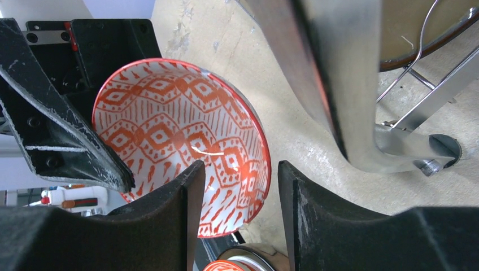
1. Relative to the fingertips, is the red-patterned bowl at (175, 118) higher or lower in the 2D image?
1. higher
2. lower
1
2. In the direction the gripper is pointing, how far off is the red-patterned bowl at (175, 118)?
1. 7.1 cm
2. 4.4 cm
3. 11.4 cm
2
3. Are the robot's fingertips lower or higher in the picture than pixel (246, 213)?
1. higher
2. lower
1
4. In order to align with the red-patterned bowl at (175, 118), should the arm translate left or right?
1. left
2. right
1
